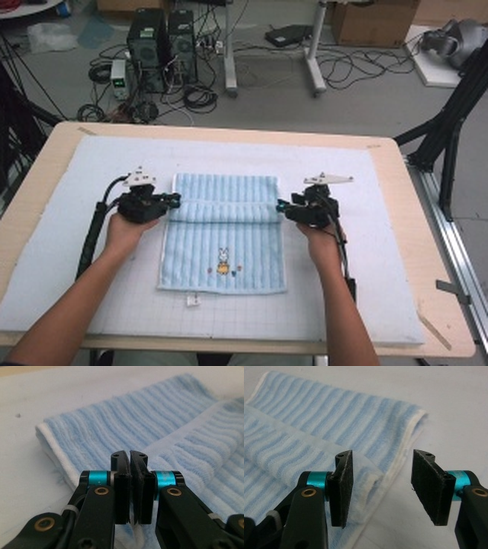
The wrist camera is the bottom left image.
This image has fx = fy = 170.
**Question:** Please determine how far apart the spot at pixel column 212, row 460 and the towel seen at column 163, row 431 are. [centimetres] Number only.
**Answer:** 6.2

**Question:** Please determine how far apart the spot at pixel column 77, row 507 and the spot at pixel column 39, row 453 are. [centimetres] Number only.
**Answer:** 10.5

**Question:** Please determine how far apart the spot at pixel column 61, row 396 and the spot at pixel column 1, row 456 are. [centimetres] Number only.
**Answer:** 11.2

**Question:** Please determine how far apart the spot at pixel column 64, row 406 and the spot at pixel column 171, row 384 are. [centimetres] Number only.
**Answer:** 17.7

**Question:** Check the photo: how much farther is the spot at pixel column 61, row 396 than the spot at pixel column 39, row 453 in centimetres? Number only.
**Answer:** 6.3

